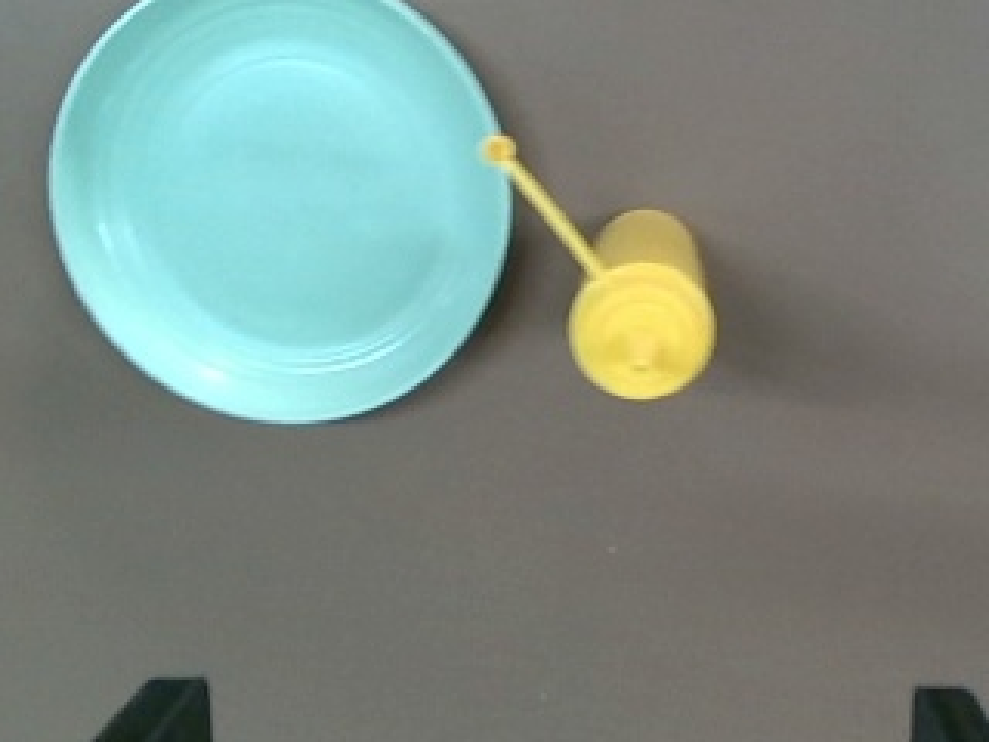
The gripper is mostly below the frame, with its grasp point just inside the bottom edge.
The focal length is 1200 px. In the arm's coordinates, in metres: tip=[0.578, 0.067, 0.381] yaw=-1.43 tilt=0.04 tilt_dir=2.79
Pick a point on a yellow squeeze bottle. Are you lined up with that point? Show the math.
Yellow squeeze bottle: at (638, 319)
Where the gripper would land: (623, 354)
Gap right in the image ≈ 0.005 m
Gap up in the image ≈ 0.010 m
Image right, in the arm's axes = (cos(yaw), sin(yaw)) = (cos(-1.43), sin(-1.43)) = (0.140, -0.990)
Image up, in the arm's axes = (-sin(yaw), cos(yaw)) = (0.990, 0.140)
Move = gap right × image right + gap up × image up = 0.005 × (0.140, -0.990) + 0.010 × (0.990, 0.140) = (0.011, -0.004) m
New position = tip + move = (0.578, 0.067) + (0.011, -0.004) = (0.589, 0.063) m
Distance to move = √(0.011² + (-0.004)²) = 0.012 m
Lined up (within 0.02 m)? 0.012 < 0.02, so yes
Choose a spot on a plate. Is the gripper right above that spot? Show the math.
Plate: at (282, 217)
Where the gripper would land: (623, 354)
Gap right in the image ≈ -0.156 m
Gap up in the image ≈ 0.031 m
Image right, in the arm's axes = (cos(yaw), sin(yaw)) = (cos(-1.43), sin(-1.43)) = (0.140, -0.990)
Image up, in the arm's axes = (-sin(yaw), cos(yaw)) = (0.990, 0.140)
Move = gap right × image right + gap up × image up = -0.156 × (0.140, -0.990) + 0.031 × (0.990, 0.140) = (0.009, 0.159) m
New position = tip + move = (0.578, 0.067) + (0.009, 0.159) = (0.587, 0.226) m
Distance to move = √(0.009² + 0.159²) = 0.159 m
Lined up (within 0.02 m)? 0.159 ≥ 0.02, so no
